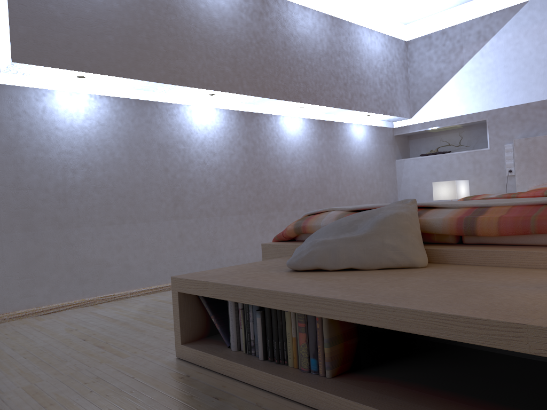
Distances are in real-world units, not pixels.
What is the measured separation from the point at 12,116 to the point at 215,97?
1.40 m

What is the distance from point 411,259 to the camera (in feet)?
5.22

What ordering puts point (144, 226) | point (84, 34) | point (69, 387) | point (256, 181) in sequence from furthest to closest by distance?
point (256, 181) > point (144, 226) > point (84, 34) > point (69, 387)

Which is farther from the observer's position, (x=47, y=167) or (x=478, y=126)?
(x=478, y=126)

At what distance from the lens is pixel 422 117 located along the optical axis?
499 cm

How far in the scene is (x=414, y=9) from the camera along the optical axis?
4.68m

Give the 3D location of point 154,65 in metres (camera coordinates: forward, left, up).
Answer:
(3.02, 0.76, 0.89)

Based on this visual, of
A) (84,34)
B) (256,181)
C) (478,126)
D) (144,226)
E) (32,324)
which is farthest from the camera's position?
(478,126)

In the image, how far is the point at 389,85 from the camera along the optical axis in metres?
4.83

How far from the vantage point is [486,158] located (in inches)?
178

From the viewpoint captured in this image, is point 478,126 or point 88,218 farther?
point 478,126

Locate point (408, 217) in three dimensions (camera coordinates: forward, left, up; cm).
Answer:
(172, -49, -4)

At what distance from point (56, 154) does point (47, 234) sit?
48 centimetres

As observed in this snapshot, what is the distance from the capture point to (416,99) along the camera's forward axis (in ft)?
16.5

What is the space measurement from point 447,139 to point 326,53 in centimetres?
181

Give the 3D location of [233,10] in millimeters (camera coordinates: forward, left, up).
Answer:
(3478, 296, 1426)

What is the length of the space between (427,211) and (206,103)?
216 centimetres

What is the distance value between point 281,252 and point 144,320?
796 mm

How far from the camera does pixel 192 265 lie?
3.41 m

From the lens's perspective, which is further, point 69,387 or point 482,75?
point 482,75

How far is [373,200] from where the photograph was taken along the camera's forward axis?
16.2 ft

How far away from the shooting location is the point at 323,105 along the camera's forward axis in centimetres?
412

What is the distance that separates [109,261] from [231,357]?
5.60ft
